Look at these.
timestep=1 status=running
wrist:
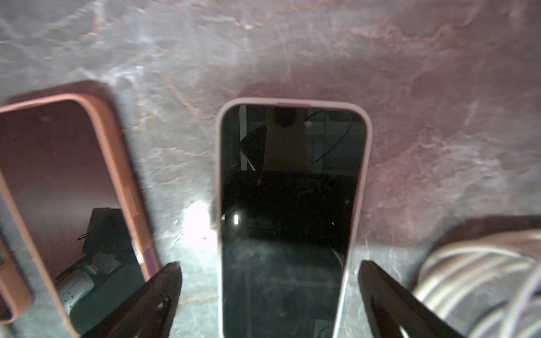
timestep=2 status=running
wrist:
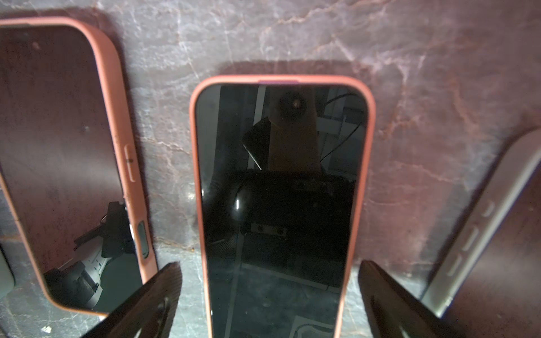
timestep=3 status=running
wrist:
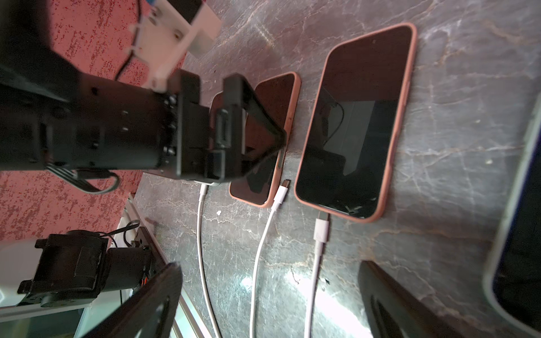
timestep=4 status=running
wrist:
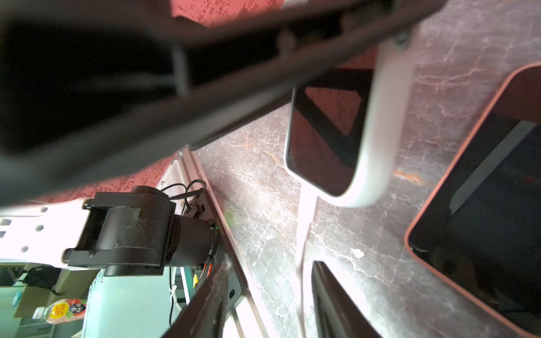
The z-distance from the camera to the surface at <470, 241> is 124 millimeters.
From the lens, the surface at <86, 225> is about 201 millimeters away.
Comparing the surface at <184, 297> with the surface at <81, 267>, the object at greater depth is the surface at <184, 297>.
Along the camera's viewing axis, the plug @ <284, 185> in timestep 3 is 200 millimeters out.
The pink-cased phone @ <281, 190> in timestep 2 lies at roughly 90 millimeters from the camera.
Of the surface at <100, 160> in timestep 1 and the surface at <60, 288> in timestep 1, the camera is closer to the surface at <100, 160> in timestep 1.
